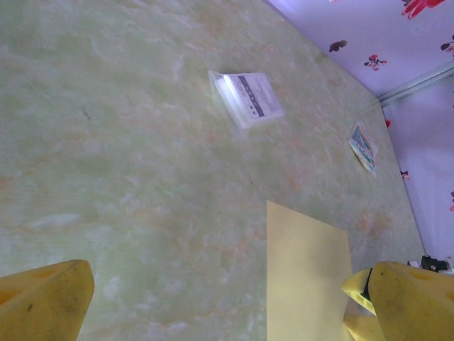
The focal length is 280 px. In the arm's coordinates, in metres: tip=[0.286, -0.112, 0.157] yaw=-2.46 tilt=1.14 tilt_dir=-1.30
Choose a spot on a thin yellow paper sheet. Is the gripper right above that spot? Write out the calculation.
Thin yellow paper sheet: at (308, 252)
Spot straight below the gripper: (94, 282)
Gap right in the image: about 0.263 m
Gap up in the image: about 0.057 m
Image right, in the arm's axes = (cos(yaw), sin(yaw)) = (cos(-2.46), sin(-2.46)) = (-0.777, -0.630)
Image up, in the arm's axes = (-sin(yaw), cos(yaw)) = (0.630, -0.777)
Move = gap right * image right + gap up * image up = 0.263 * (-0.777, -0.630) + 0.057 * (0.630, -0.777) = (-0.168, -0.210) m
Target = tip + move = (0.286, -0.112) + (-0.168, -0.210) = (0.118, -0.322) m
Distance to move = sqrt((-0.168)^2 + (-0.210)^2) = 0.269 m
Lined up (within 0.02 m)? 0.269 >= 0.02, so no
